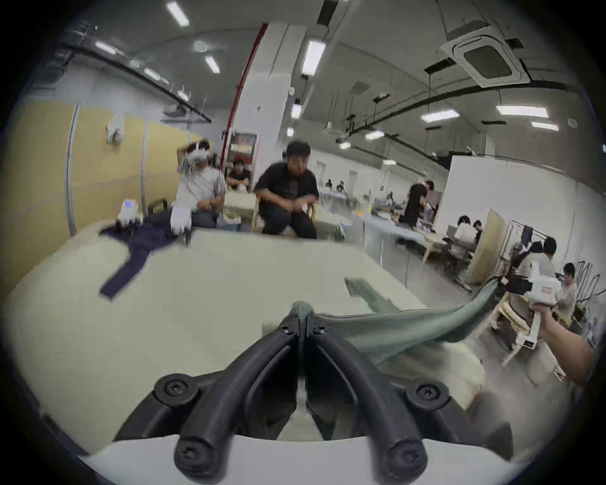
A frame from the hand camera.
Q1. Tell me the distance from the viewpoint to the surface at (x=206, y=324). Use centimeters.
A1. 38 centimeters

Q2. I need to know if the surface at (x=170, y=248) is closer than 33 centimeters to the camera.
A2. Nope

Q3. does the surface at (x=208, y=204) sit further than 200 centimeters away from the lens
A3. Nope

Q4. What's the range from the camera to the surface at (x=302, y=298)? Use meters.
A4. 0.57 meters

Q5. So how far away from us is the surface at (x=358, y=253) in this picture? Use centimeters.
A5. 108 centimeters

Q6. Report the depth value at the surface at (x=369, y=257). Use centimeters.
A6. 105 centimeters

